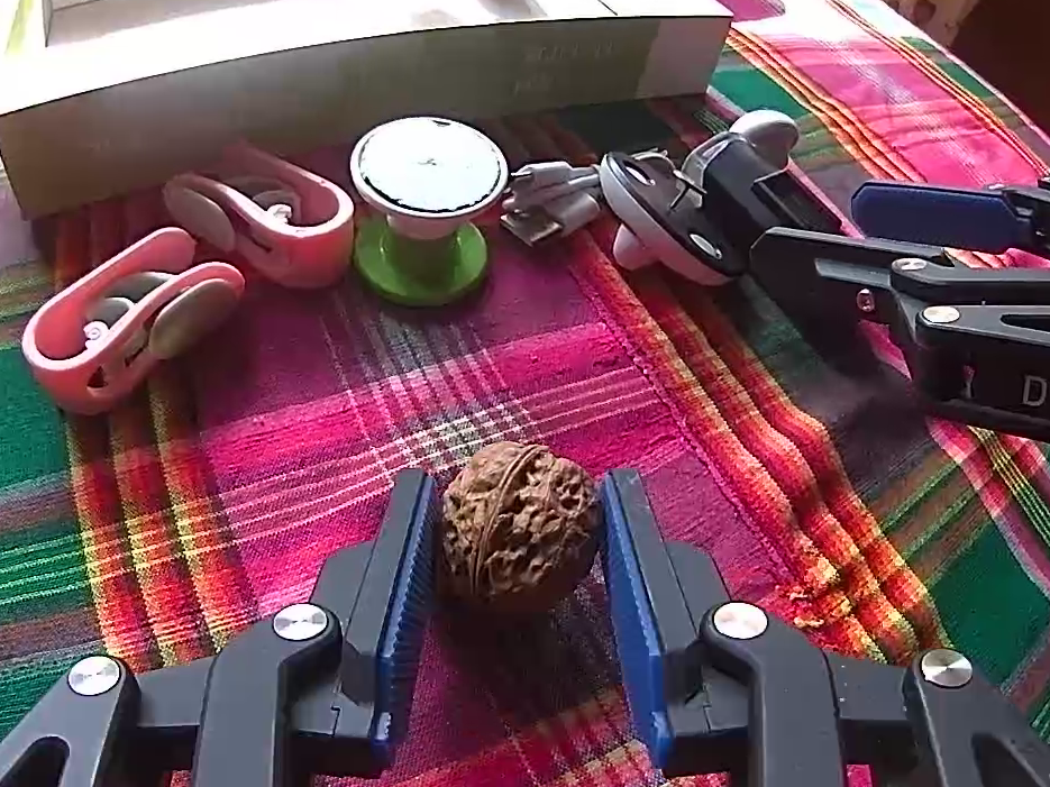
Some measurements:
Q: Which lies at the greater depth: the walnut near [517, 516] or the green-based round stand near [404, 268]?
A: The green-based round stand
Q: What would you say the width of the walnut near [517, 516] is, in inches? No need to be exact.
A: About 1 in
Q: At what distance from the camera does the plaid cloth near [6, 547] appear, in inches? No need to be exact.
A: About 4 in
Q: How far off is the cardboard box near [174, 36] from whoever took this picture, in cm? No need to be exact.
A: About 22 cm
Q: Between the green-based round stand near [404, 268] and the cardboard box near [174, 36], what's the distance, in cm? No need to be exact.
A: About 15 cm
